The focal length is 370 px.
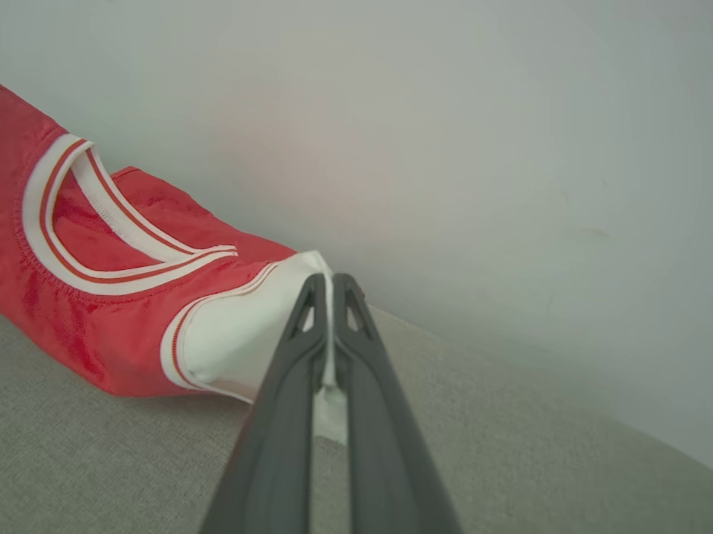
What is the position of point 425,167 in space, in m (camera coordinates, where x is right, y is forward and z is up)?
(0.076, 0.411, 0.112)

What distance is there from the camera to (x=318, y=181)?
46.7 cm

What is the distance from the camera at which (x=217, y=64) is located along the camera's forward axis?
0.416 m

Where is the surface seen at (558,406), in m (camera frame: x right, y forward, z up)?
(0.172, 0.322, -0.120)

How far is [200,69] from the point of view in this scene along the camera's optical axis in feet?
1.402

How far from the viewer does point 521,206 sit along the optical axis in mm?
404

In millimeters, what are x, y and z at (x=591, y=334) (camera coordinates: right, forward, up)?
(287, 463, -82)

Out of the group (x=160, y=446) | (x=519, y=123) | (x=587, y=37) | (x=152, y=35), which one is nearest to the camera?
(x=160, y=446)

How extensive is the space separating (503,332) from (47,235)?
0.506 m

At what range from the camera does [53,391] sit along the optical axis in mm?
216

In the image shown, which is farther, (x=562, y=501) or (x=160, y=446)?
(x=562, y=501)

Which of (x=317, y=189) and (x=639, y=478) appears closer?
(x=639, y=478)

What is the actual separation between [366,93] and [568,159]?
0.211 meters

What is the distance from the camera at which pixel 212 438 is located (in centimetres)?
22.1

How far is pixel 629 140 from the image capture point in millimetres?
336

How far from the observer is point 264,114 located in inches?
17.15

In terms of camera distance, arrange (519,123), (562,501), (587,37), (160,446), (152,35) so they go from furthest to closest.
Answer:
(152,35) > (519,123) > (587,37) > (562,501) > (160,446)

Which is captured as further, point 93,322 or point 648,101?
point 648,101

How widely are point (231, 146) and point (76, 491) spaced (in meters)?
0.415

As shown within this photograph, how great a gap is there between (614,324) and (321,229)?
381 mm

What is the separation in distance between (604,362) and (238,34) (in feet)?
1.922

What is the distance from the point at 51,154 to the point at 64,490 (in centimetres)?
22.3

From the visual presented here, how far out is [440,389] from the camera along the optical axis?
0.974 ft
